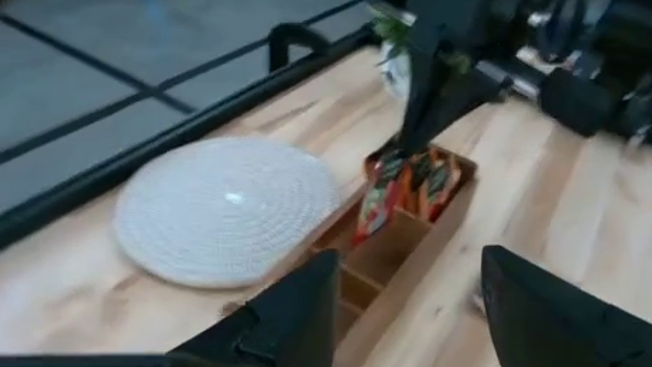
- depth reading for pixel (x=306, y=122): 56 cm
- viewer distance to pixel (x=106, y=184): 44 cm
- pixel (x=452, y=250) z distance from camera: 41 cm
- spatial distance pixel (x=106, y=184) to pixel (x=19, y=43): 257 cm
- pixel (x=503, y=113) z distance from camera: 61 cm
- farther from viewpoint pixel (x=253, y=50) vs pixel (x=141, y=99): pixel (x=253, y=50)
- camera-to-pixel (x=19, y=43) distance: 250 cm
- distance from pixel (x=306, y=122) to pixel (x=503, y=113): 27 cm
